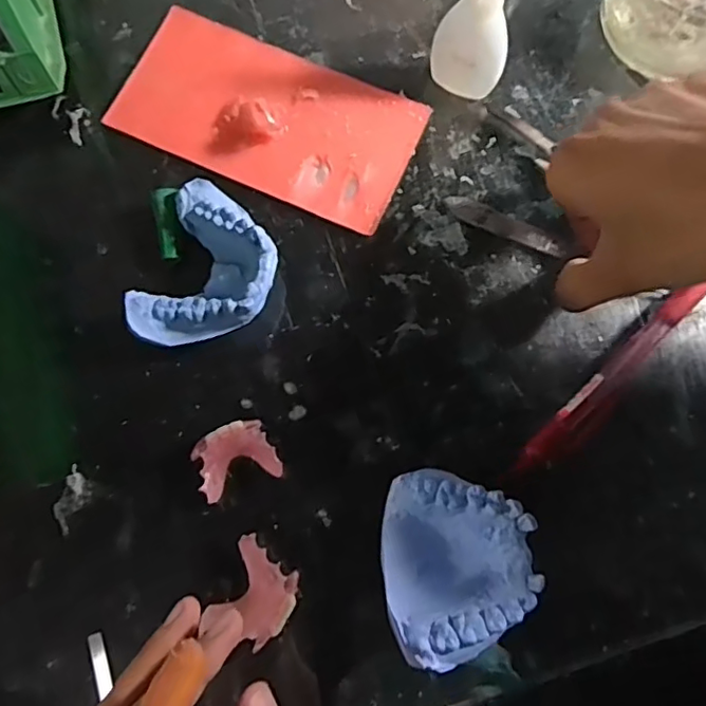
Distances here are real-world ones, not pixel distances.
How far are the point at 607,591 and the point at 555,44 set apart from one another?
27.0 centimetres

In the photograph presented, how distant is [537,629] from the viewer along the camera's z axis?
0.843 ft

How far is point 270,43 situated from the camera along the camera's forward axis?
31.6 cm

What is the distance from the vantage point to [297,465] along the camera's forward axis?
0.27 metres

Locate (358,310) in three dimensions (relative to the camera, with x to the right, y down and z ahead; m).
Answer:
(0.003, -0.020, 0.286)

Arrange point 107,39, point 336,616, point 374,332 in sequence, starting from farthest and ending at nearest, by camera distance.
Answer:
point 107,39, point 374,332, point 336,616

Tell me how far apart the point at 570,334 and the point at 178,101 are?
222mm

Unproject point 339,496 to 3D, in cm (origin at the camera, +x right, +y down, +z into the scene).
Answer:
(-0.6, 6.2, 26.7)

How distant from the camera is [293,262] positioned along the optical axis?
0.962 ft

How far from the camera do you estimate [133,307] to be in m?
0.26

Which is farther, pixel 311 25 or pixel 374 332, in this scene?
pixel 311 25

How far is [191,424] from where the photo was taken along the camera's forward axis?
10.71 inches

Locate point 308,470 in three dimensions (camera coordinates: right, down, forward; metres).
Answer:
(-0.020, 0.052, 0.270)

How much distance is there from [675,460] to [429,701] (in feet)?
0.49

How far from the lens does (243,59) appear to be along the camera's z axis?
1.025 ft

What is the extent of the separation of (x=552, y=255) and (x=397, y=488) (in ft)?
0.44

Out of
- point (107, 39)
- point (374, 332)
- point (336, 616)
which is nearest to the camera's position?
point (336, 616)

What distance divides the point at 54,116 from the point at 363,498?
0.24m

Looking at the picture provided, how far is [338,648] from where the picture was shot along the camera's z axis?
0.832 ft

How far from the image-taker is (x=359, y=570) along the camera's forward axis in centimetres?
26.0

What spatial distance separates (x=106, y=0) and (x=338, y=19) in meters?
0.12

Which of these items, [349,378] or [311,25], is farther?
[311,25]

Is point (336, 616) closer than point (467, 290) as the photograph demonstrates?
Yes
